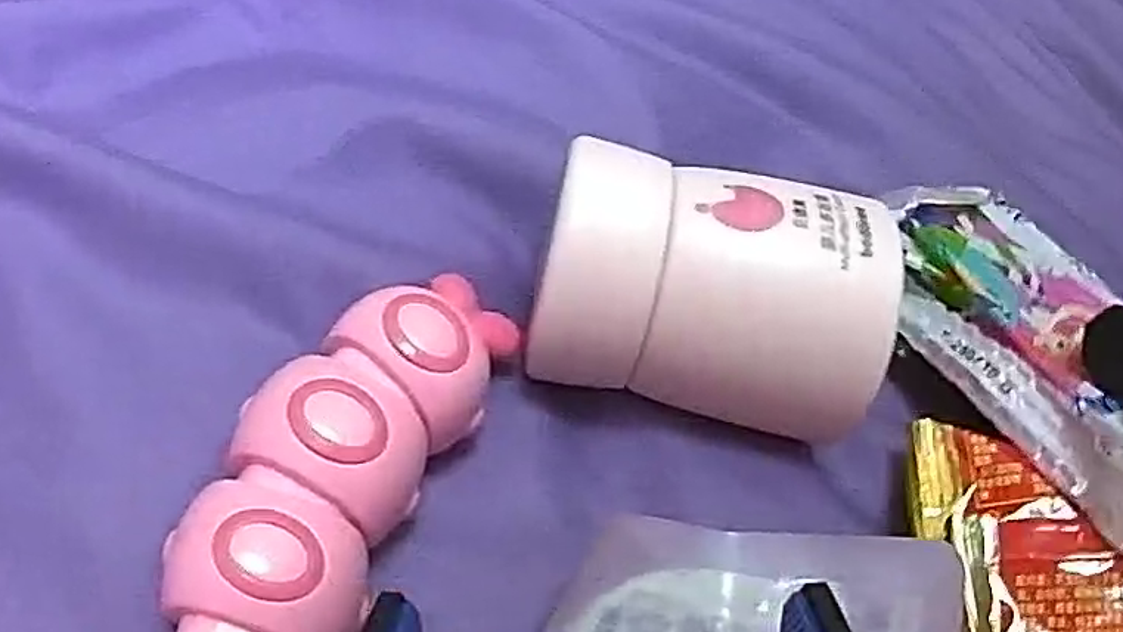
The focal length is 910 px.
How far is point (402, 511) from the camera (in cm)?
14.6
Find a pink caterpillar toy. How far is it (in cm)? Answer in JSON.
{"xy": [264, 563], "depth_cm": 12.3}
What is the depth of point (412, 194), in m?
0.196
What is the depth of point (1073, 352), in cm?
17.8
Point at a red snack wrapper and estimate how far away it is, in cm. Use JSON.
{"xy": [1076, 623], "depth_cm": 15.4}
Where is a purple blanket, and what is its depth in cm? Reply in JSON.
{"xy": [11, 197], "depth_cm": 16.2}
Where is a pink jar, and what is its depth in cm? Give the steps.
Position in the image: (723, 297)
Edges: (548, 251), (895, 332)
Size in pixels = √((895 - 548)² + (332 - 251)²) = 356 px
Actual size ≈ 6.6 cm
Depth = focal length · actual size / size in pixels = 910 · 6.6 / 356 = 16.9 cm
